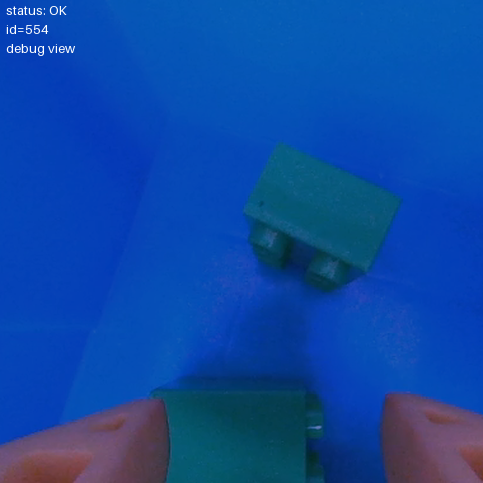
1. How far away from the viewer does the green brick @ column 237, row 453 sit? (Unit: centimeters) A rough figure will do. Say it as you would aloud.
Twelve centimetres.
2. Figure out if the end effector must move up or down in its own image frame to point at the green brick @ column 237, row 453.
Down.
